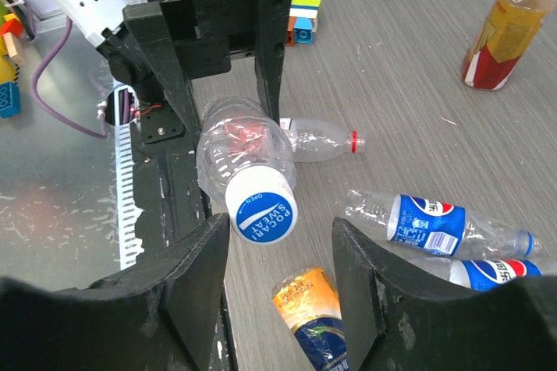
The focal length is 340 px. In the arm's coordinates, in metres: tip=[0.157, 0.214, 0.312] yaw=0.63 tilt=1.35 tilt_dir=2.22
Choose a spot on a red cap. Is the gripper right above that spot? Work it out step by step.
Red cap: at (354, 140)
Where the gripper would land: (278, 223)
Offset right in the image ≈ 0.075 m
Offset up in the image ≈ 0.206 m
Image right, in the arm's axes = (cos(yaw), sin(yaw)) = (cos(0.63), sin(0.63)) = (0.808, 0.589)
Image up, in the arm's axes = (-sin(yaw), cos(yaw)) = (-0.589, 0.808)
Move = offset right × image right + offset up × image up = 0.075 × (0.808, 0.589) + 0.206 × (-0.589, 0.808) = (-0.061, 0.211) m
New position = tip + move = (0.157, 0.214) + (-0.061, 0.211) = (0.096, 0.425) m
Distance to move = √((-0.061)² + 0.211²) = 0.220 m
Lined up (within 0.02 m)? 0.220 ≥ 0.02, so no
